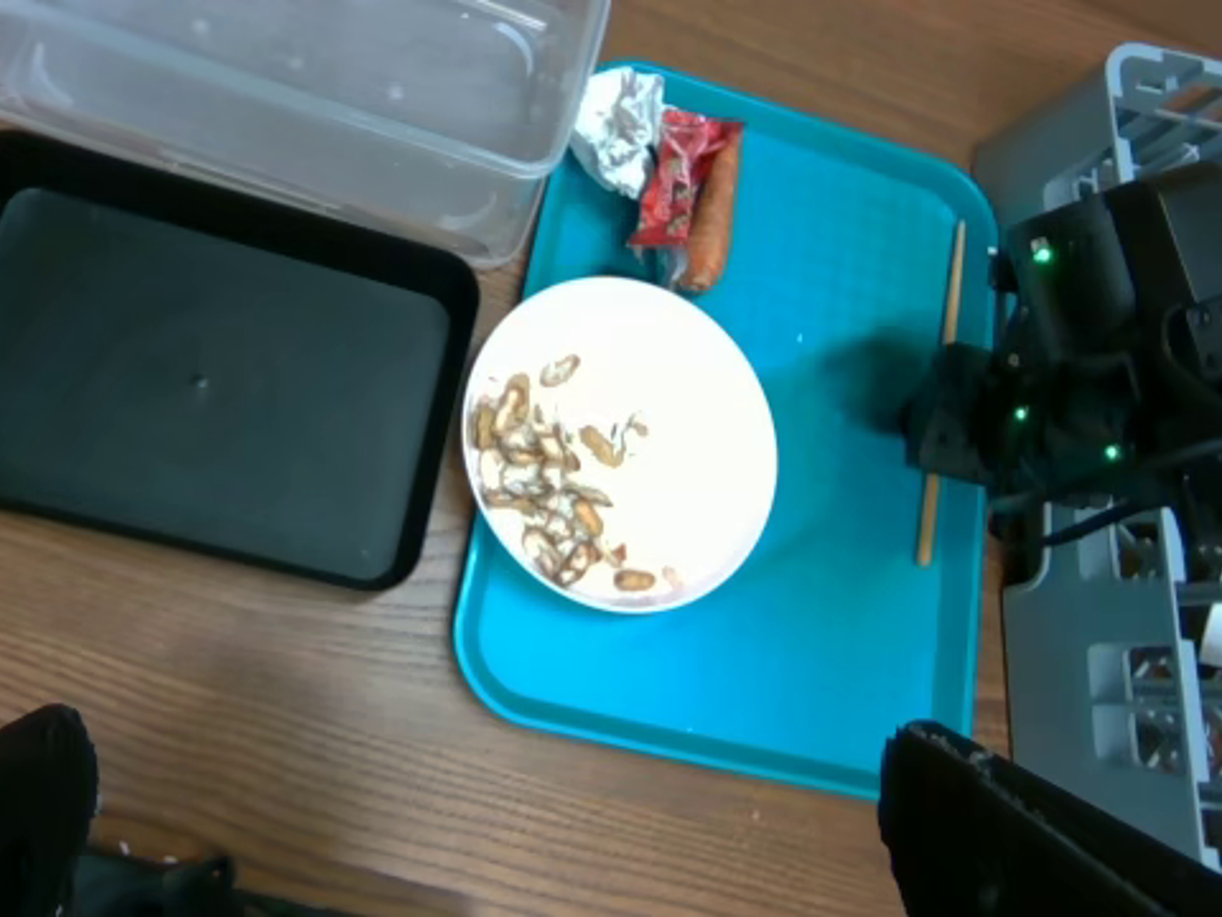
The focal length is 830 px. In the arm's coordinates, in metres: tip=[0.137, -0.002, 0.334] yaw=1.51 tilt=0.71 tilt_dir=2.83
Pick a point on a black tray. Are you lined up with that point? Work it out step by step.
Black tray: pixel (169, 357)
Where the gripper would land if lowered vertically: (345, 674)
Gap right in the image ~ -0.102 m
Gap up in the image ~ 0.162 m
Image right, in the arm's axes = (cos(yaw), sin(yaw)) = (cos(1.51), sin(1.51)) = (0.061, 0.998)
Image up, in the arm's axes = (-sin(yaw), cos(yaw)) = (-0.998, 0.061)
Move = gap right * image right + gap up * image up = -0.102 * (0.061, 0.998) + 0.162 * (-0.998, 0.061) = (-0.168, -0.092) m
Goal = tip + move = (0.137, -0.002) + (-0.168, -0.092) = (-0.031, -0.094) m
Length of the move = sqrt((-0.168)**2 + (-0.092)**2) = 0.192 m
Lined up (within 0.02 m)? 0.192 >= 0.02, so no
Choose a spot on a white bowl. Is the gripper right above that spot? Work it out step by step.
White bowl: pixel (668, 370)
Where the gripper would land if lowered vertically: (345, 674)
Gap right in the image ~ 0.173 m
Gap up in the image ~ 0.171 m
Image right, in the arm's axes = (cos(yaw), sin(yaw)) = (cos(1.51), sin(1.51)) = (0.061, 0.998)
Image up, in the arm's axes = (-sin(yaw), cos(yaw)) = (-0.998, 0.061)
Move = gap right * image right + gap up * image up = 0.173 * (0.061, 0.998) + 0.171 * (-0.998, 0.061) = (-0.160, 0.183) m
Goal = tip + move = (0.137, -0.002) + (-0.160, 0.183) = (-0.023, 0.181) m
Length of the move = sqrt((-0.160)**2 + 0.183**2) = 0.243 m
Lined up (within 0.02 m)? 0.243 >= 0.02, so no
